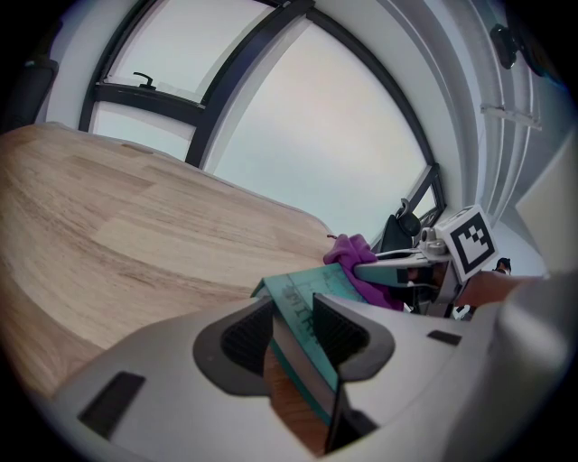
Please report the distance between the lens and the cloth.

~195 mm.

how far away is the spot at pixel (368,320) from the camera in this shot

~61 mm.

